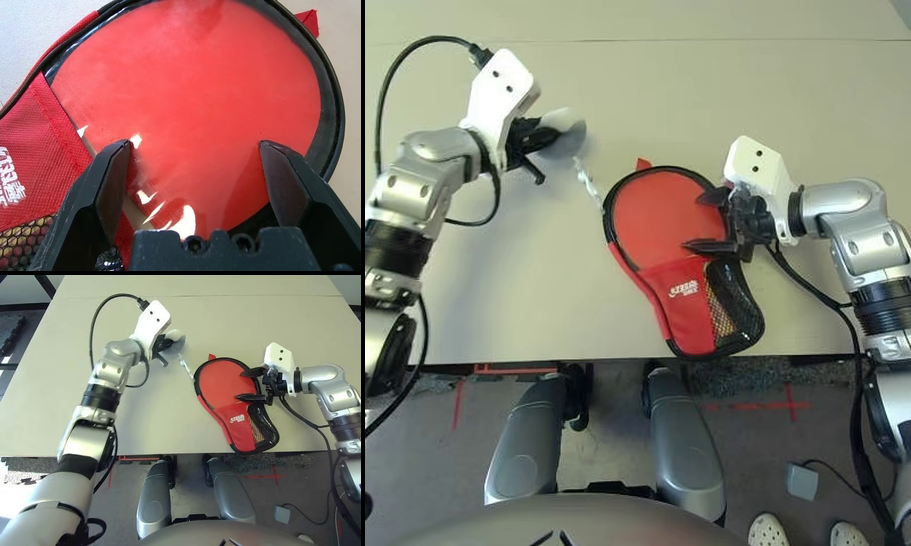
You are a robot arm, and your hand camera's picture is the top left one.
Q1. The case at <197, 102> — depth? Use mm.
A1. roughly 139 millimeters

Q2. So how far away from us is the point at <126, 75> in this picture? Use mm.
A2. roughly 144 millimeters

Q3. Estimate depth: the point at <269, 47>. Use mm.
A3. roughly 152 millimeters

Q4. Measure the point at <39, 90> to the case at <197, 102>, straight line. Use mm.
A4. roughly 98 millimeters

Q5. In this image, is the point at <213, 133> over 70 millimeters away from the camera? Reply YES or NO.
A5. YES

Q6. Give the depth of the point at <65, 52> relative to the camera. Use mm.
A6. roughly 151 millimeters

